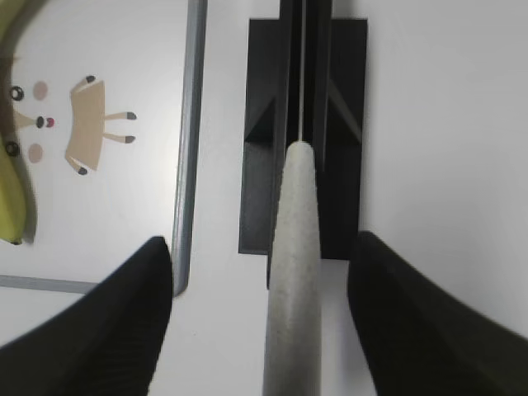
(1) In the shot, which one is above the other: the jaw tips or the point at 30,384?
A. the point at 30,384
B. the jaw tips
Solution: B
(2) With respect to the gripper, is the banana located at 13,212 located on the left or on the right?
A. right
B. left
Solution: B
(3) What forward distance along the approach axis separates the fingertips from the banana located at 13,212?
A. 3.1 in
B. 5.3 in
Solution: B
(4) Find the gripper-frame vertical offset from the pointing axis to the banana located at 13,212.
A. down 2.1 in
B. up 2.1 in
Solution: A
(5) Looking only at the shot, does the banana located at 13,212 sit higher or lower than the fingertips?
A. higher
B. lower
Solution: A
